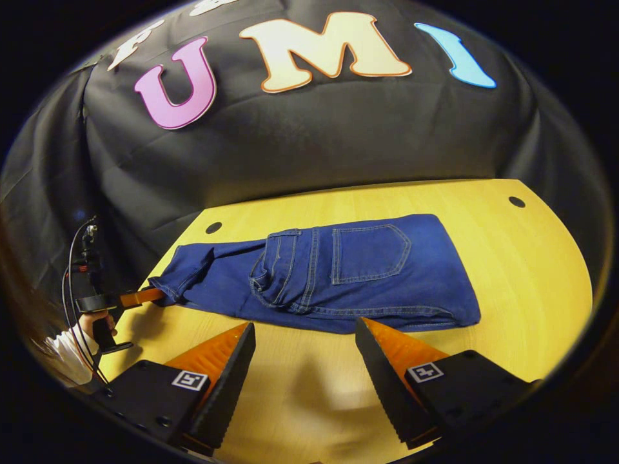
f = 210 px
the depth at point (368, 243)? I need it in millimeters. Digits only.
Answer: 317
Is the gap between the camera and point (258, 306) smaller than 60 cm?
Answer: Yep.
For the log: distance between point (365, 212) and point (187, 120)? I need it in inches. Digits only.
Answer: 21.5
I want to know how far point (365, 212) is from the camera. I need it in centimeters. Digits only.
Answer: 45.2
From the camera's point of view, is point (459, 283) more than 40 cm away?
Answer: Nope.
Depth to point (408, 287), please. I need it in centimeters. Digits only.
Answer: 23.6
